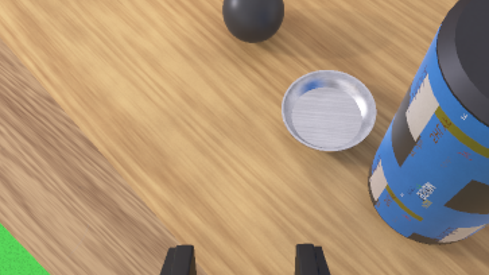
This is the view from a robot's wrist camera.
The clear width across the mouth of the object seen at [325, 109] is 0.053 meters.
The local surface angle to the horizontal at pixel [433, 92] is 90 deg.
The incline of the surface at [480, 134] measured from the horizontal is 90 deg.
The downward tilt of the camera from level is 62 deg.
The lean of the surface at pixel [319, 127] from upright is 90 deg.
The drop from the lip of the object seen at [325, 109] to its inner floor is 0.009 meters.
